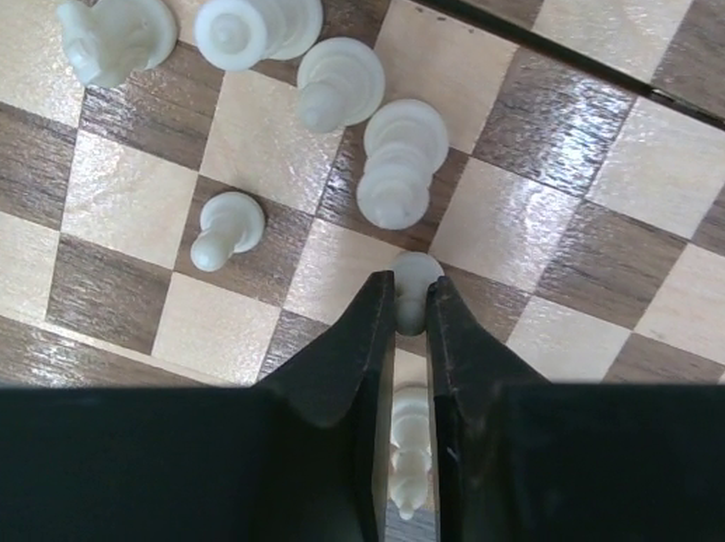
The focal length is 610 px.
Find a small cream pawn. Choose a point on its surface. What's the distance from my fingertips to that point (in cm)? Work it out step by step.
Where the fingertips would meet: pixel (408, 287), depth ≈ 14.9 cm
Small cream pawn: pixel (232, 213), depth ≈ 14.8 cm
Forward = object depth - fingertip depth = 14.8 - 14.9 = -0.1 cm
Right of the fingertips ≈ -4.3 cm
Down from the fingertips ≈ -1.8 cm
Distance = sqrt(forward^2 + right^2 + down^2) = sqrt((-0.1)^2 + (-4.3)^2 + (-1.8)^2) = 4.7 cm
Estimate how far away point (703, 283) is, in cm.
16.0
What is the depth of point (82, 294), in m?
0.166
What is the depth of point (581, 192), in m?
0.151
